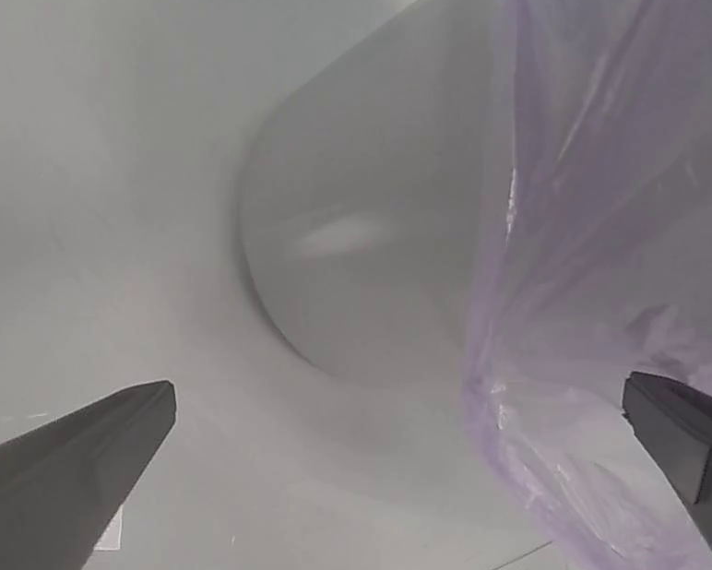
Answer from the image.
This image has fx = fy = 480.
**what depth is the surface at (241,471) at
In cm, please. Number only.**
22.3

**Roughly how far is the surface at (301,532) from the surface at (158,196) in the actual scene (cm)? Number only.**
17.7

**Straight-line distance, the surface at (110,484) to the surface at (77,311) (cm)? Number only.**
12.0

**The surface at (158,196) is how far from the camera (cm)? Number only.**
20.7

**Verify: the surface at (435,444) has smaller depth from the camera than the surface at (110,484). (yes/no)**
no

